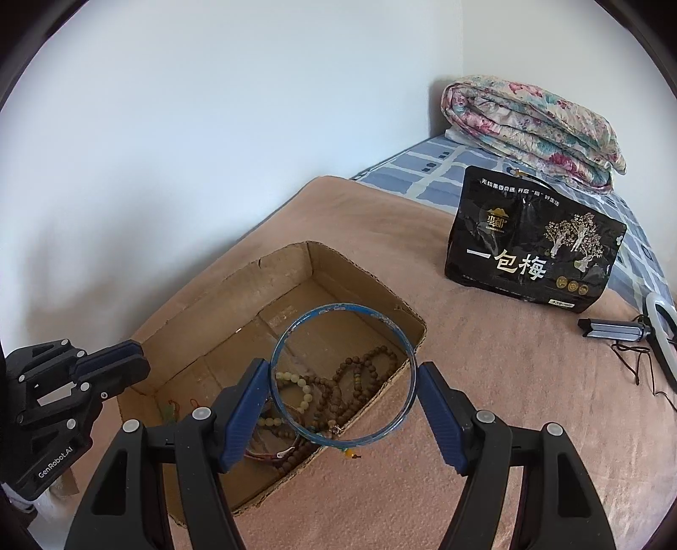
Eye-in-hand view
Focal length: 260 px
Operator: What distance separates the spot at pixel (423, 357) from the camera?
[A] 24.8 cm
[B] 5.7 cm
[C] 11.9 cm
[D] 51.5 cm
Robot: [A]
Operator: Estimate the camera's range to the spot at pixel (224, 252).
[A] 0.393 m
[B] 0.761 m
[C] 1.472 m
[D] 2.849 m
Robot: [A]
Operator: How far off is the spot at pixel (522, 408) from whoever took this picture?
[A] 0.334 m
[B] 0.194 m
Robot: [B]
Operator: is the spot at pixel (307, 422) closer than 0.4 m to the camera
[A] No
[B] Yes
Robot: [B]
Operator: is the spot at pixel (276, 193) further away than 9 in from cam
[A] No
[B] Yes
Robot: [B]
